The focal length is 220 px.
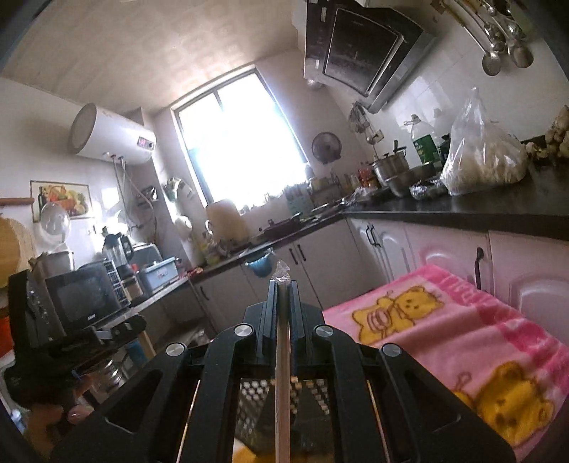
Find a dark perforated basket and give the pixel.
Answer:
(255, 402)

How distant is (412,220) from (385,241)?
15.15 inches

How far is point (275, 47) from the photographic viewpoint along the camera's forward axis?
182.6cm

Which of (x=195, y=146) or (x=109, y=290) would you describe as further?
(x=195, y=146)

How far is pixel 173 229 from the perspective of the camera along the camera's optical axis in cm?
183.3

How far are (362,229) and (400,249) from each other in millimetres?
445

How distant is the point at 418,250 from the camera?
624mm

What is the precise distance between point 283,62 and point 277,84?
35.2 cm

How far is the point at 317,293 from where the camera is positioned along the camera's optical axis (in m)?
1.56

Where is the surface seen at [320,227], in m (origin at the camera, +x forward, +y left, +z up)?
(1.514, -0.258, 0.046)

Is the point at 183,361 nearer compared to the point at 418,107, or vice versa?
the point at 183,361

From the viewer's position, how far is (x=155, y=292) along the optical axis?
1.22m

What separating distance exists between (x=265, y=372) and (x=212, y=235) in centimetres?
182.0

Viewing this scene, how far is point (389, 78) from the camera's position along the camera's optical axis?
868 mm

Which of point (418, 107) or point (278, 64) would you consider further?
point (278, 64)

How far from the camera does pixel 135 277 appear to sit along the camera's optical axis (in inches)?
40.81

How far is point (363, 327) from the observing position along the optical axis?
0.45 m

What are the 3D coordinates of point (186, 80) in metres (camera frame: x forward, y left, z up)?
(1.797, 1.070, 1.696)
